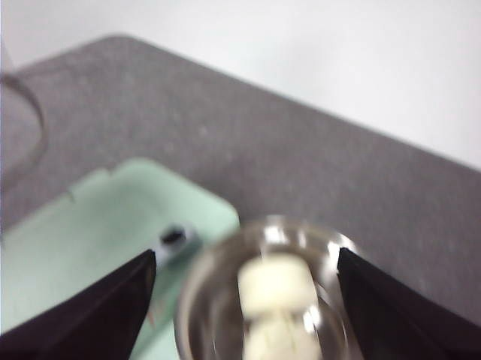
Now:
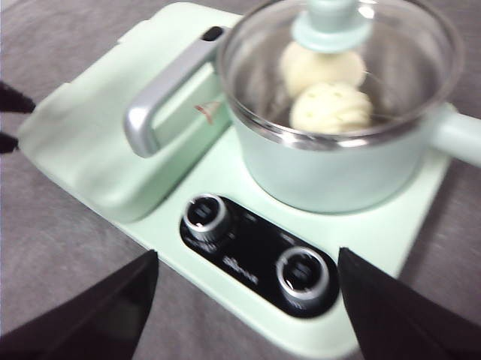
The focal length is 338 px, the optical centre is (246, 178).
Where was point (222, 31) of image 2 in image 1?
[180, 235]
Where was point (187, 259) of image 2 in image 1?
out of view
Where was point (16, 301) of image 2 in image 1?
out of view
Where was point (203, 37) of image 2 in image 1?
[159, 239]
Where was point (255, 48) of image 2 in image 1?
[212, 269]
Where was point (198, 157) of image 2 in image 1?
out of view
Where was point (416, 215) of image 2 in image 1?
out of view
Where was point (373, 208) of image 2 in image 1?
out of view
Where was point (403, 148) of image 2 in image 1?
out of view
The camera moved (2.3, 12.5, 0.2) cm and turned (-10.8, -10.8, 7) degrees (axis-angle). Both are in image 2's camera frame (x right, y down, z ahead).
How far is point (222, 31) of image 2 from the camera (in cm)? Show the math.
Same point in image 1: (180, 235)
Lens distortion: small
With the camera's turn undone = (180, 235) rotated by (10.8, 10.8, -7) degrees = (248, 174)
Parallax in y = 174 - 31 = 143 px
Pixels from centre = 174 - 178 = -4 px
Depth = (focal length × move down - pixels from centre × move ahead) / parallax = (338 × 12.5 - (-4) × 0.2) / 143 = (4225 - (-0.8)) / 143 = 4225.8 / 143 = 29.6 cm
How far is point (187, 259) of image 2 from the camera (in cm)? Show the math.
Same point in image 1: out of view, so can't triangulate
Depth ≈ 25.9 cm
